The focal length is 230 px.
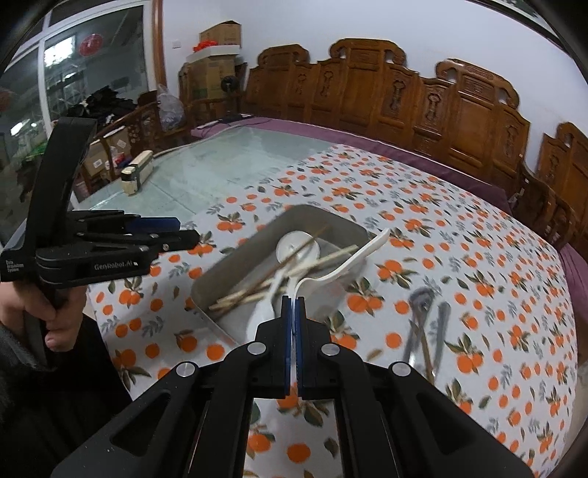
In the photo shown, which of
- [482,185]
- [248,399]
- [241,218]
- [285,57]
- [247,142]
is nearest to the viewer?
[248,399]

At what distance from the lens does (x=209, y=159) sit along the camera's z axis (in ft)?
2.106

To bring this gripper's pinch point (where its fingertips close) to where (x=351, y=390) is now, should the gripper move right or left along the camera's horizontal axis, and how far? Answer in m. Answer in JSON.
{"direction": "right", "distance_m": 0.017}

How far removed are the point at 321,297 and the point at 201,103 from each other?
186.6cm

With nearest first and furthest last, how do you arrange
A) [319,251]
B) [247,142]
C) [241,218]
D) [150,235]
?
1. [150,235]
2. [319,251]
3. [241,218]
4. [247,142]

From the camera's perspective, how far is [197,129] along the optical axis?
138.7 cm

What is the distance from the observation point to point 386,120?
3.576 ft

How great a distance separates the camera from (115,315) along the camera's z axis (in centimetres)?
23.8

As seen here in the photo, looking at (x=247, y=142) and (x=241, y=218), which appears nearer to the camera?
(x=241, y=218)

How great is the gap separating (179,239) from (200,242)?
18.1 centimetres

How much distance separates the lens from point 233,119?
1.559 m

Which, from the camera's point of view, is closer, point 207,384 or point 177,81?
point 207,384

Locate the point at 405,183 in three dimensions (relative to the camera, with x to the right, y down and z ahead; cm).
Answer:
(28.3, -16.3, 50.5)

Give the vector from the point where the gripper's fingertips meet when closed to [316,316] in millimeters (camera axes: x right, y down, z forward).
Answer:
(26, 43, 125)

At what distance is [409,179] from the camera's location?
0.525 metres

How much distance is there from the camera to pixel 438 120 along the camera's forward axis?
2.956ft

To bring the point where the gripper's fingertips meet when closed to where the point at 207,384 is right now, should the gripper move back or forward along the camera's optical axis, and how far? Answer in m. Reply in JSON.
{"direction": "back", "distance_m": 0.064}

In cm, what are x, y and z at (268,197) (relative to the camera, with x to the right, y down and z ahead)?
(-4.8, -10.1, 44.5)

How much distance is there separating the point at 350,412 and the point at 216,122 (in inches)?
72.44

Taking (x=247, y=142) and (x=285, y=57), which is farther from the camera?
(x=285, y=57)

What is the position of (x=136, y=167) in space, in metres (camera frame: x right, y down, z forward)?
(-0.434, -0.223, 0.491)

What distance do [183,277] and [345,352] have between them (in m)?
0.279

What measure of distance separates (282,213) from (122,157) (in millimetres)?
1465

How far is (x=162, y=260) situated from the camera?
318mm

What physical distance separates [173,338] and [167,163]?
25.52 inches

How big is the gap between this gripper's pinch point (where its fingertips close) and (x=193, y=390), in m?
0.079

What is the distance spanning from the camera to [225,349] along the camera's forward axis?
22.3cm
